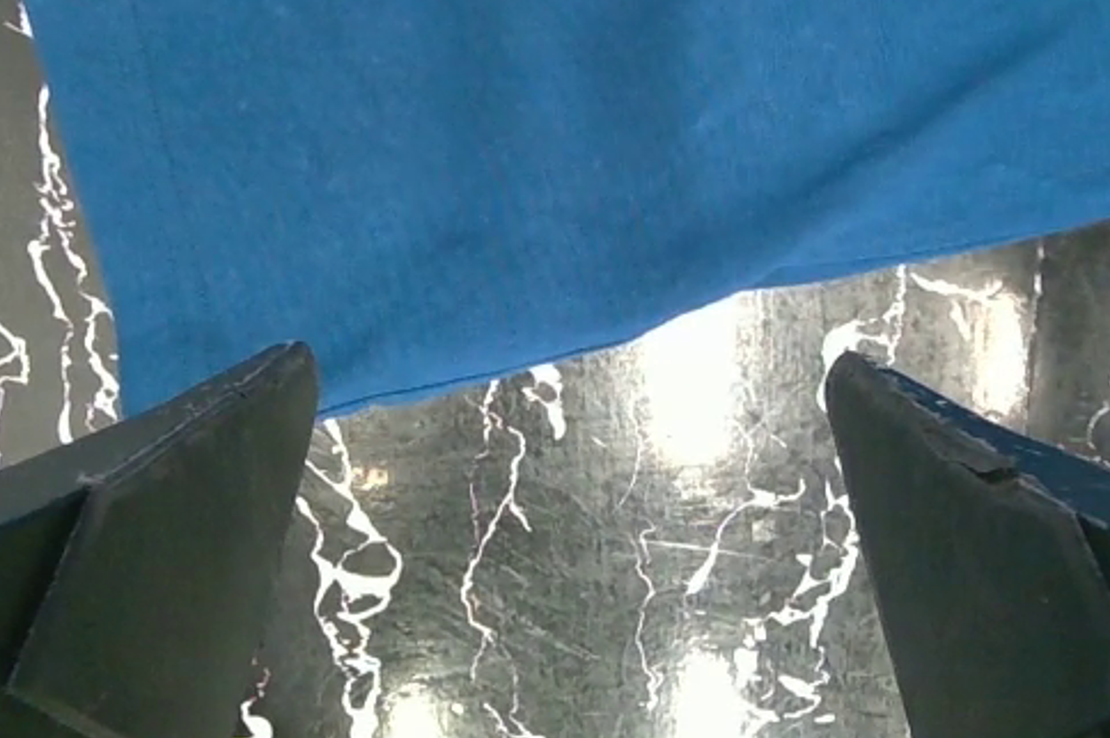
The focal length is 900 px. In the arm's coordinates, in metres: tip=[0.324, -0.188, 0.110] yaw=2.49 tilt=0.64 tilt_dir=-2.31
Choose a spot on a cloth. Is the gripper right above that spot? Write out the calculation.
Cloth: pixel (485, 37)
Spot straight below the gripper: (552, 251)
Offset right in the picture ≈ -0.018 m
Offset up in the picture ≈ 0.057 m
Picture right, in the arm's axes = (cos(yaw), sin(yaw)) = (cos(2.49), sin(2.49)) = (-0.795, 0.606)
Picture up, in the arm's axes = (-sin(yaw), cos(yaw)) = (-0.606, -0.795)
Move = offset right × picture right + offset up × picture up = -0.018 × (-0.795, 0.606) + 0.057 × (-0.606, -0.795) = (-0.020, -0.056) m
New position = tip + move = (0.324, -0.188) + (-0.020, -0.056) = (0.304, -0.244) m
Length of the move = √((-0.020)² + (-0.056)²) = 0.059 m
Lined up (within 0.02 m)? 0.059 ≥ 0.02, so no
